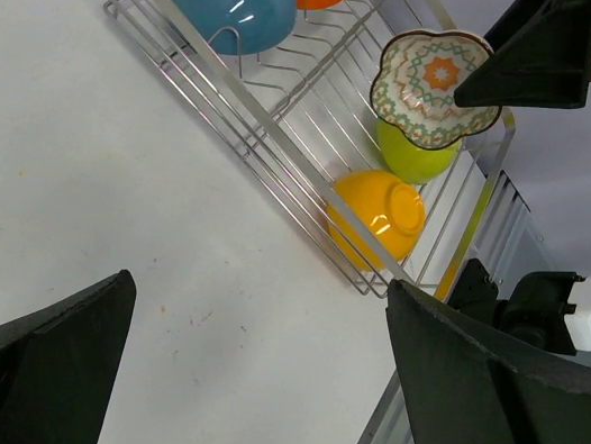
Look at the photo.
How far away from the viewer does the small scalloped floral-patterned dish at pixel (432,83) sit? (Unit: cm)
About 33.6 cm
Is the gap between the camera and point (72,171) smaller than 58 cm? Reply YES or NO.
YES
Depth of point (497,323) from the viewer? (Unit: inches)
About 20.3 in
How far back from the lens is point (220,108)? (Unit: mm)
About 433 mm
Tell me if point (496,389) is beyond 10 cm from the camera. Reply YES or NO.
NO
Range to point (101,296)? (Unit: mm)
About 120 mm
